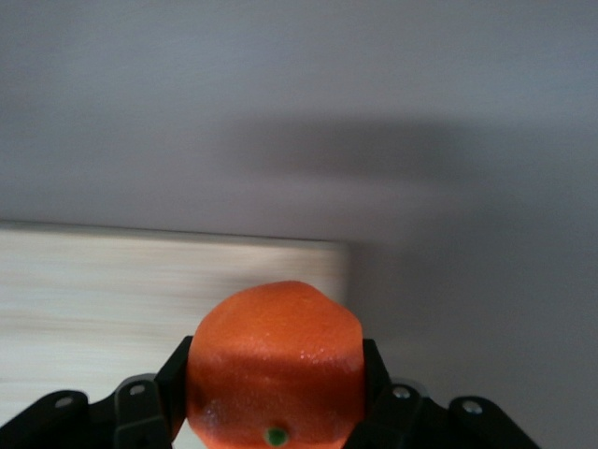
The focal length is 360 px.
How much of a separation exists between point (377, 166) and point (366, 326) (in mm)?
111

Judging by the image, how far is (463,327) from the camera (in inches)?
9.91

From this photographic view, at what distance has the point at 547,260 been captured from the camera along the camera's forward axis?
0.777 ft

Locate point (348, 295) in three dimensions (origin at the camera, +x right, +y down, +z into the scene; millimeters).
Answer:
(31, 44, 242)

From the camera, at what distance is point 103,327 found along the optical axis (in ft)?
0.76

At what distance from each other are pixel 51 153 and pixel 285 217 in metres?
0.14

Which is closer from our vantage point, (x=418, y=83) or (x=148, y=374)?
(x=148, y=374)

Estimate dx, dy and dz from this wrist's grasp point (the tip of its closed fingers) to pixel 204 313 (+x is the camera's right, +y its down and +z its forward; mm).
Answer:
(-52, -8, 66)

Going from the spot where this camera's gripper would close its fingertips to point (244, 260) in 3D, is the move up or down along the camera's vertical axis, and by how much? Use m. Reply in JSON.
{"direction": "up", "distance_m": 0.043}

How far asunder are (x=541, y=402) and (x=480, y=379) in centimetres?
5.6

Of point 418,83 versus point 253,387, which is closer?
point 253,387

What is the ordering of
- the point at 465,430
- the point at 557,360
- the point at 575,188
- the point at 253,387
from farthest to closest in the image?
the point at 557,360, the point at 575,188, the point at 253,387, the point at 465,430

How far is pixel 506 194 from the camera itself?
222mm

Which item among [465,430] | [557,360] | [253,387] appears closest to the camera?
[465,430]

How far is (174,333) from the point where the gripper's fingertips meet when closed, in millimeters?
101

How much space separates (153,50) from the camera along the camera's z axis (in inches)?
7.61

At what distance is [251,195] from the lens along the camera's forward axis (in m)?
0.22

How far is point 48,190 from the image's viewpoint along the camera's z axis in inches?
8.49

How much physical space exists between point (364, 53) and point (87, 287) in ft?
0.70

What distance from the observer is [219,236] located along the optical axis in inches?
8.86

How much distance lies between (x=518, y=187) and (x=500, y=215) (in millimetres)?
20

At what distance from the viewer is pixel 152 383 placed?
0.379 ft

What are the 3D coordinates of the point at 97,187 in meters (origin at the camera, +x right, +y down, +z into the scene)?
(-0.123, -0.025, 0.216)

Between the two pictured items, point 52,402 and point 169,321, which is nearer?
point 52,402

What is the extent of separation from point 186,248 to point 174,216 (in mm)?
22

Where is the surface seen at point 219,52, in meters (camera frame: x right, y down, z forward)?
(-0.045, -0.095, 0.194)

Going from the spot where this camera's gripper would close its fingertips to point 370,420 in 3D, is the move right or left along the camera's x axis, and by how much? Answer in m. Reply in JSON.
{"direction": "right", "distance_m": 0.028}
